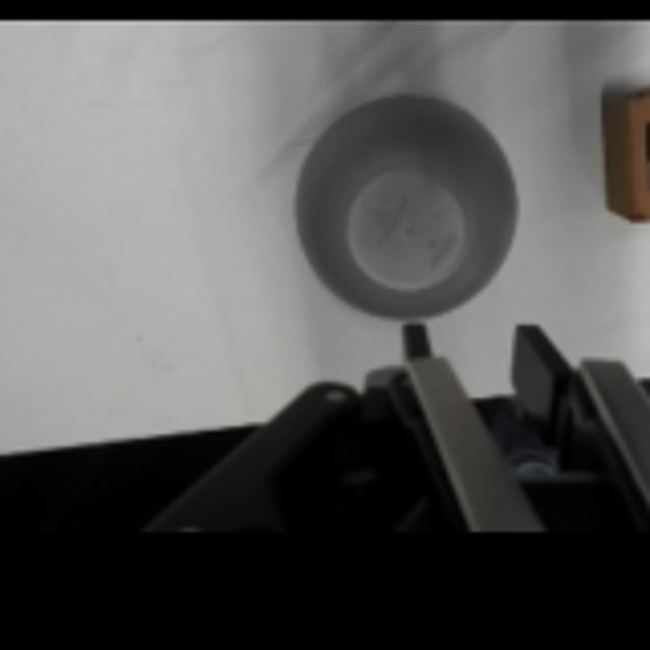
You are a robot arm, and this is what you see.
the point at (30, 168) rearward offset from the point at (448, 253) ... 56 millimetres.
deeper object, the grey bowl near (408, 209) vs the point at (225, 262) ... The point at (225, 262).
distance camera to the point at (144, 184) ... 398 millimetres.
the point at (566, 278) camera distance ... 390 millimetres.
